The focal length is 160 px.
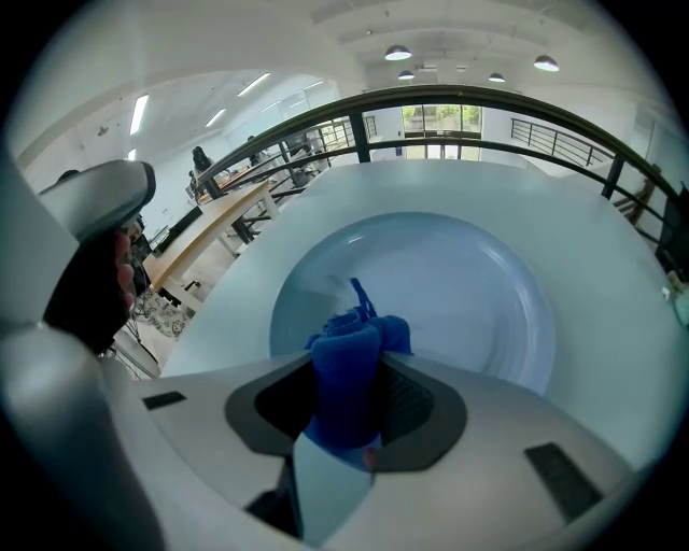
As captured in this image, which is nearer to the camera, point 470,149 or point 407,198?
point 407,198

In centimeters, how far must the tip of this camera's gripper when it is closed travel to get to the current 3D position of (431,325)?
9.1

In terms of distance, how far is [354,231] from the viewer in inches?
8.23

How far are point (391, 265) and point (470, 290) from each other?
91 mm

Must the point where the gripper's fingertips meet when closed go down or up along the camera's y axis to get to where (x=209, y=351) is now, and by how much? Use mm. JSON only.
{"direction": "down", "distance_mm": 50}

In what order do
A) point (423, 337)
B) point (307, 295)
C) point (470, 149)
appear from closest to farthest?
point (423, 337) → point (307, 295) → point (470, 149)

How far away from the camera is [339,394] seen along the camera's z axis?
0.08m

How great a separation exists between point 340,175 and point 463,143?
583mm

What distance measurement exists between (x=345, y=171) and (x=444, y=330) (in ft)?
1.85

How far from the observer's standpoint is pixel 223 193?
1263mm

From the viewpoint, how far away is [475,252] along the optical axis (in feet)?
0.51

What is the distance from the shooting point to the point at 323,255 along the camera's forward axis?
0.654 ft

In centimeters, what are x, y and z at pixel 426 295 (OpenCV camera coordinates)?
(8.6, 1.9, 15.3)

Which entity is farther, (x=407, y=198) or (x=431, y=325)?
(x=407, y=198)

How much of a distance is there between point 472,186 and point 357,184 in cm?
27.5

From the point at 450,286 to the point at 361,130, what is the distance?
0.81m

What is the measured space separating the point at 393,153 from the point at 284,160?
4.88 m

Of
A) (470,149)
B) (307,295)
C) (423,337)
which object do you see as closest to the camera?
(423,337)

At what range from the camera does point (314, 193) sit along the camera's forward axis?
1.403ft

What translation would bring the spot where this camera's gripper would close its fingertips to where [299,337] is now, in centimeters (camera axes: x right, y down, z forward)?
(-3.3, 0.6, 4.4)

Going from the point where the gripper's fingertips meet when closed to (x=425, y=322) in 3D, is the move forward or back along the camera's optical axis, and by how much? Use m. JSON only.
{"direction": "forward", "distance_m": 0.029}

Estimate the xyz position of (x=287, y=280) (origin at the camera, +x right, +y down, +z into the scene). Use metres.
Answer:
(-0.058, 0.004, 0.172)

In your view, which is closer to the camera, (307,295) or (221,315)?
(307,295)

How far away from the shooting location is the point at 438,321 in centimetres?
13.2

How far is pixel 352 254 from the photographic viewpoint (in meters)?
0.21

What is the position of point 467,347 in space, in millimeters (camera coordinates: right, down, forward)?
(107, 60, 112)

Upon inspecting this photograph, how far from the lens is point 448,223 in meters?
0.17
